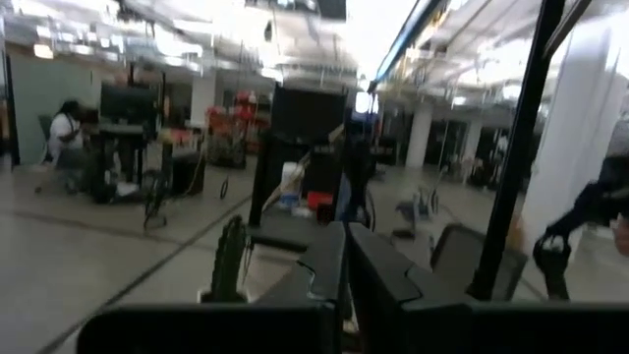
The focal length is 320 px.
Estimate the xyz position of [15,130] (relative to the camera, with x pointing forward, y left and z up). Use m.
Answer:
(4.063, 3.899, 0.649)

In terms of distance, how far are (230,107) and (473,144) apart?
3.643 meters

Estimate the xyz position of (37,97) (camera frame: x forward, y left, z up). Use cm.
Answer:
(417.9, 371.3, 109.9)

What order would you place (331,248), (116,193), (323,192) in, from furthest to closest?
1. (116,193)
2. (323,192)
3. (331,248)

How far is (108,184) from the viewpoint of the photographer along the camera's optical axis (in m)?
3.924

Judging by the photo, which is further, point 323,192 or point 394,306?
point 323,192

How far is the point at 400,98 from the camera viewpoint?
15.290 ft

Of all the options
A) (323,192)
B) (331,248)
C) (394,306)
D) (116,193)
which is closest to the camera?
(394,306)

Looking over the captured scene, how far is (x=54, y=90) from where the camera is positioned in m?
4.304

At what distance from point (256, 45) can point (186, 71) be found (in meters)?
1.130

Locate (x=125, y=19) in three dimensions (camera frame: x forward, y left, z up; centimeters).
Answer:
(440.2, 268.8, 225.7)

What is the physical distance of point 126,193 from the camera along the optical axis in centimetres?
403.5

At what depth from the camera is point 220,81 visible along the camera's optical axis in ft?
15.829

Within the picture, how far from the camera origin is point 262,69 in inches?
188.14

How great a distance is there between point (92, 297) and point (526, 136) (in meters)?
2.744

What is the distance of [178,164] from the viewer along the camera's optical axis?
417.9 centimetres

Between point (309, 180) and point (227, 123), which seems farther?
point (227, 123)

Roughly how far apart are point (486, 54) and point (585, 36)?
4.999ft

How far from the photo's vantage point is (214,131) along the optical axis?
16.221 ft

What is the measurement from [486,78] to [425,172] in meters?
1.533

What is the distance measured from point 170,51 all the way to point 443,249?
4737mm

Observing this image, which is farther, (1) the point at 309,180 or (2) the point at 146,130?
(2) the point at 146,130

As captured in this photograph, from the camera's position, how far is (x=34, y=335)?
1.857 meters
